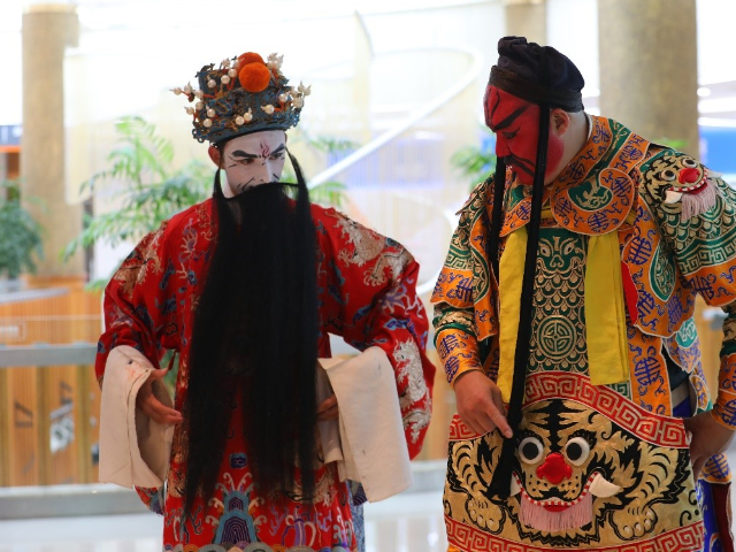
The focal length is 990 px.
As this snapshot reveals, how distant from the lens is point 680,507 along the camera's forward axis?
4.95 ft

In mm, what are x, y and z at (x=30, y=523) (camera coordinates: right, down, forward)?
(-1444, 1061, 4291)

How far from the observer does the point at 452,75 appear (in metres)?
6.53

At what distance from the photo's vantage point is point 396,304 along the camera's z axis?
81.9 inches

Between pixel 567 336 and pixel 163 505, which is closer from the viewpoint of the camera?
pixel 567 336

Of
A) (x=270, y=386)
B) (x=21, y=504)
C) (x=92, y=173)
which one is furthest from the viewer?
(x=92, y=173)

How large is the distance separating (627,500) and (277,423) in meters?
0.71

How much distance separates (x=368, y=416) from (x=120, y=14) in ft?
15.5

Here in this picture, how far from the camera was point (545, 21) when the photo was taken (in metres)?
6.96

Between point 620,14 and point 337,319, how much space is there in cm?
366

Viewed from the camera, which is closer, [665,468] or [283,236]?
[665,468]

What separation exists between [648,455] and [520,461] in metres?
0.20

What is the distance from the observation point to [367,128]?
616 centimetres

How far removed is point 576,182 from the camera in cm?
162

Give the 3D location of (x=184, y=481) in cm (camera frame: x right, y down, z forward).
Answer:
(-36, 41, 198)

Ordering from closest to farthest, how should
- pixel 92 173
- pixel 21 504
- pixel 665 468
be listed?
1. pixel 665 468
2. pixel 21 504
3. pixel 92 173

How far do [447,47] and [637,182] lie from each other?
522 cm

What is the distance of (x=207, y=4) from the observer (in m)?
6.11

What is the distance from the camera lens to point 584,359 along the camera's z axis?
158 cm

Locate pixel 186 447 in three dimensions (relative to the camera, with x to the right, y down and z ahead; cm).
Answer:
(-36, 34, 199)

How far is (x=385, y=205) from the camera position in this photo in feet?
20.2

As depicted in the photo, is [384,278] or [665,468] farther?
[384,278]

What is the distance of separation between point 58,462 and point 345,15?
327 centimetres
